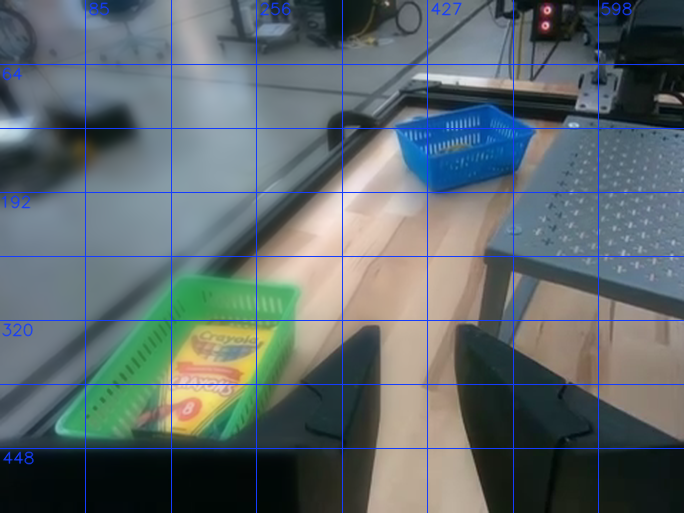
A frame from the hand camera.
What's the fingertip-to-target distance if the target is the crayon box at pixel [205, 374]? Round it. ~11 inches.
